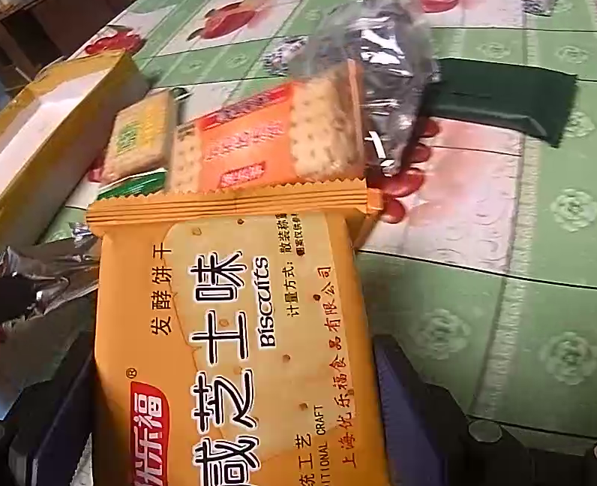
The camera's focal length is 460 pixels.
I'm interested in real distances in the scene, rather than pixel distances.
Report the point-to-point distance between pixel (529,409) and pixel (21,258). Reply in plain English.

Straight line: 0.217 m.

What's the range from the camera to pixel (388,10)? Reply in plain English.

It's about 0.259 m away.

Check the photo: how much farther is pixel (31,22) than pixel (529,409)? Reply in plain English.

Around 1.610 m, I think.

I'm wondering how far pixel (292,185) is from pixel (85,3). Reply in plain English.

Looks like 1.636 m.

does pixel (85,3) exceed 3 m in distance from the camera

nope

Which of these is closer to the viewer: pixel (21,258) or pixel (325,361)? Reply in plain English.

It's pixel (325,361).

If you measured straight from pixel (388,10) to pixel (31,22) with a ruler, what would you get? Reply in plain English.

About 2.179 m.

